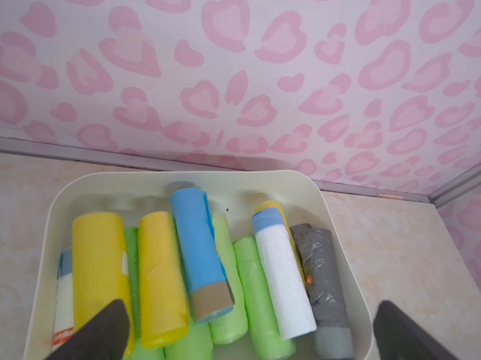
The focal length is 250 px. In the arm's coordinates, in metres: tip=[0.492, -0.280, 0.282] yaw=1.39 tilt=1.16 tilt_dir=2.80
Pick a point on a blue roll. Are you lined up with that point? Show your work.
Blue roll: pixel (201, 255)
Going straight down, the gripper lands at: (174, 357)
Gap right in the image ≈ 0.009 m
Gap up in the image ≈ 0.087 m
Image right, in the arm's axes = (cos(yaw), sin(yaw)) = (cos(1.39), sin(1.39)) = (0.180, 0.984)
Image up, in the arm's axes = (-sin(yaw), cos(yaw)) = (-0.984, 0.180)
Move = gap right × image right + gap up × image up = 0.009 × (0.180, 0.984) + 0.087 × (-0.984, 0.180) = (-0.084, 0.025) m
Target = tip + move = (0.492, -0.280) + (-0.084, 0.025) = (0.408, -0.255) m
Distance to move = √((-0.084)² + 0.025²) = 0.088 m
Lined up (within 0.02 m)? 0.088 ≥ 0.02, so no
